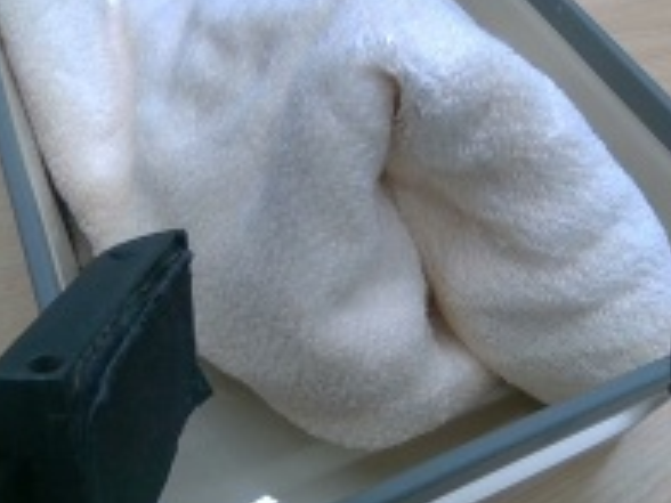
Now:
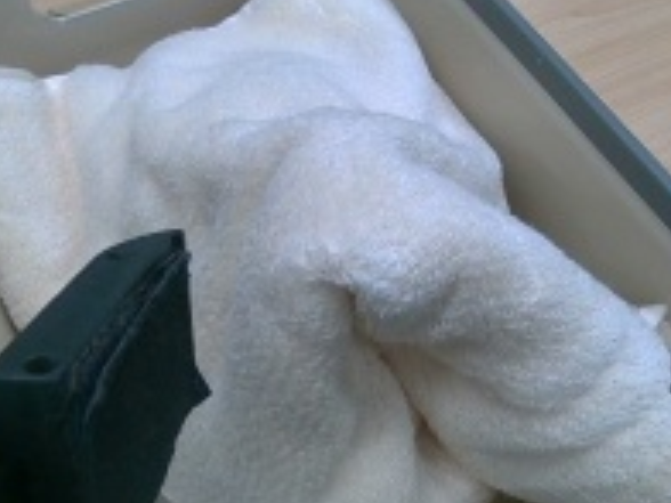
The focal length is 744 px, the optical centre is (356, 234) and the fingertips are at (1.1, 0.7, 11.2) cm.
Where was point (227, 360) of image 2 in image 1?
[272, 156]
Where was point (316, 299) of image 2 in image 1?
[368, 85]
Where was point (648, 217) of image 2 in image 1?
[662, 153]
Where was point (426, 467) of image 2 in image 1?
[433, 332]
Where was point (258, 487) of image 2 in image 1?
[287, 276]
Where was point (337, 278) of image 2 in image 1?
[389, 66]
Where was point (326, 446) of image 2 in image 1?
[356, 243]
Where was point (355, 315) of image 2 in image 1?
[397, 118]
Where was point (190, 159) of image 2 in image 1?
[251, 13]
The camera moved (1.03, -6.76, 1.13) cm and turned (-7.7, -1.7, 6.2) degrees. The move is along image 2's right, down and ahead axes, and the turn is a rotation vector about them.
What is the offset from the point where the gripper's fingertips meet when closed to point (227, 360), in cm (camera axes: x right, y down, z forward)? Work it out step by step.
Match in image 1: (272, 156)
Lens distortion: small
With the camera's turn undone = (272, 156) rotated by (7.7, 1.7, -6.2) degrees = (279, 62)
Parallax in y = 62 - 360 = -298 px
Pixels from centre = 62 - 234 = -172 px
Depth = (focal length × move down - pixels from centre × move ahead) / parallax = (744 × (-6.76) - (-172) × 1.13) / (-298) = (-5029.44 - (-194.36)) / (-298) = -4835.08 / (-298) = 16.2 cm
Right of the camera = (x - centre x) × depth / focal length = (227 - 356) × 16.2 / 744 = -2.8 cm
Down from the camera = (y - centre y) × depth / focal length = (360 - 234) × 16.2 / 744 = 2.7 cm
Offset = (right, down, depth) - fingertips = (-2.8, 2.7, 16.2) - (1.1, 0.7, 11.2) = (-3.9, 2.0, 5.0) cm
Would closing now pinch that exact spot? no
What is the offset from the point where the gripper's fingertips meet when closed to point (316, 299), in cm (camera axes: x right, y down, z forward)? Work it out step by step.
Match in image 1: (368, 85)
Lens distortion: small
With the camera's turn undone = (368, 85) rotated by (7.7, 1.7, -6.2) degrees = (369, -24)
Parallax in y = -24 - 299 = -323 px
Pixels from centre = -24 - 234 = -258 px
Depth = (focal length × move down - pixels from centre × move ahead) / parallax = (744 × (-6.76) - (-258) × 1.13) / (-323) = (-5029.44 - (-291.54)) / (-323) = -4737.9 / (-323) = 14.7 cm
Right of the camera = (x - centre x) × depth / focal length = (316 - 356) × 14.7 / 744 = -0.8 cm
Down from the camera = (y - centre y) × depth / focal length = (299 - 234) × 14.7 / 744 = 1.3 cm
Offset = (right, down, depth) - fingertips = (-0.8, 1.3, 14.7) - (1.1, 0.7, 11.2) = (-1.9, 0.6, 3.5) cm
Would closing now pinch that exact spot? no
